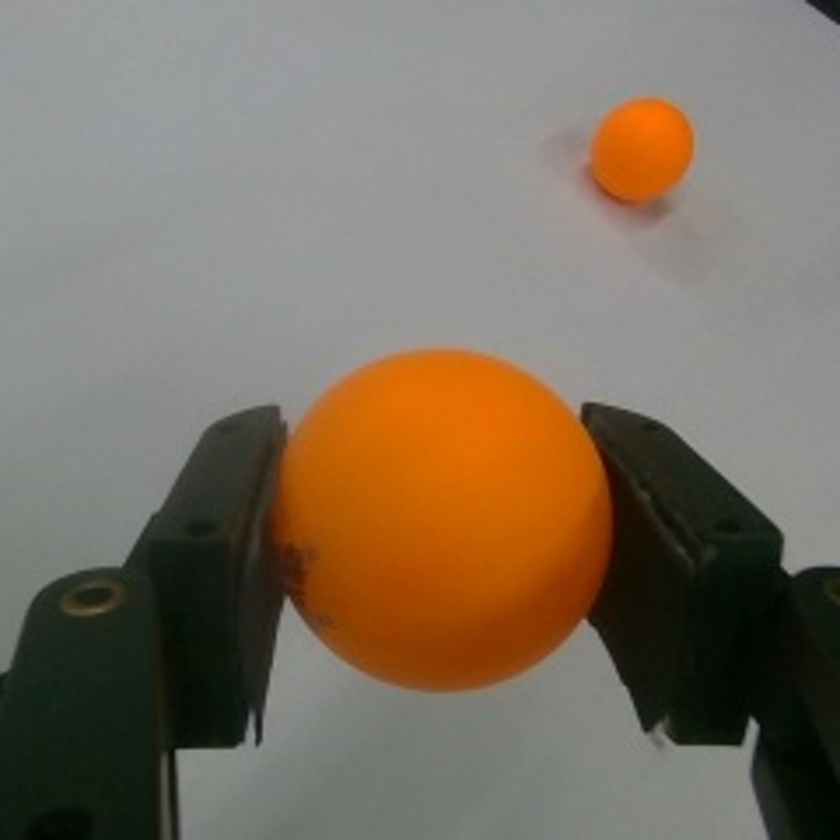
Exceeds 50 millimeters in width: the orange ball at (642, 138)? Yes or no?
No
